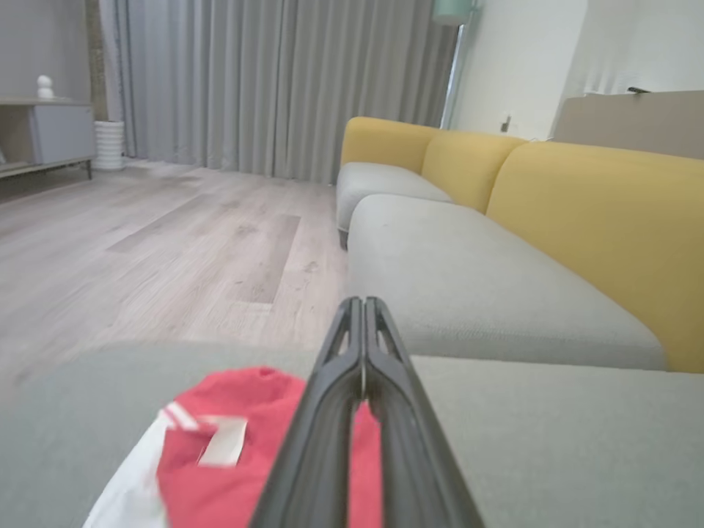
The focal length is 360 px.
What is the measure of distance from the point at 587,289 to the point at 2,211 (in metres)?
2.417

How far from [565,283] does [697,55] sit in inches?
48.80

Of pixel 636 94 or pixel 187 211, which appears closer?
pixel 636 94

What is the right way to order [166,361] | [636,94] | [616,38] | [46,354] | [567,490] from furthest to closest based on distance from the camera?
1. [616,38]
2. [636,94]
3. [46,354]
4. [166,361]
5. [567,490]

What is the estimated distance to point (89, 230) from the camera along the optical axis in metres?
1.629

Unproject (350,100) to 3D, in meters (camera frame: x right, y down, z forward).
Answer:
(-0.013, -1.502, 3.334)

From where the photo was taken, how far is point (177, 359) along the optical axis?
14.66 inches

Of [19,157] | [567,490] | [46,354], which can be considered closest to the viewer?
[567,490]

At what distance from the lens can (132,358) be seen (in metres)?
0.364

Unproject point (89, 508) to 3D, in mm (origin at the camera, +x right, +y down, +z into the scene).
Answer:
(-174, 161, 224)

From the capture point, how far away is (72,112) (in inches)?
84.61

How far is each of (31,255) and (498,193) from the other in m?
1.859

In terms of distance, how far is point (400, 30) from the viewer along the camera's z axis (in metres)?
3.163

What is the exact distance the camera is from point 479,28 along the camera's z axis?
2.748 metres

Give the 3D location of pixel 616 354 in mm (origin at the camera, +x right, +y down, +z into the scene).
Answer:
(479, 164, 618)

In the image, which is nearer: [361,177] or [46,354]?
[46,354]

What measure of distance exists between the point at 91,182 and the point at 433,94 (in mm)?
2850

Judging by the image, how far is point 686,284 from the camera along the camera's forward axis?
0.676 metres

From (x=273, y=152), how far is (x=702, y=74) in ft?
9.896

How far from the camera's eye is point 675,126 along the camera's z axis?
3.546 feet

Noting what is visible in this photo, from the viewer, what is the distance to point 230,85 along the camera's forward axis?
3.236m

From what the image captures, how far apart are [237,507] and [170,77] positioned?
3786 millimetres

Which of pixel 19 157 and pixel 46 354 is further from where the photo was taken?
pixel 19 157
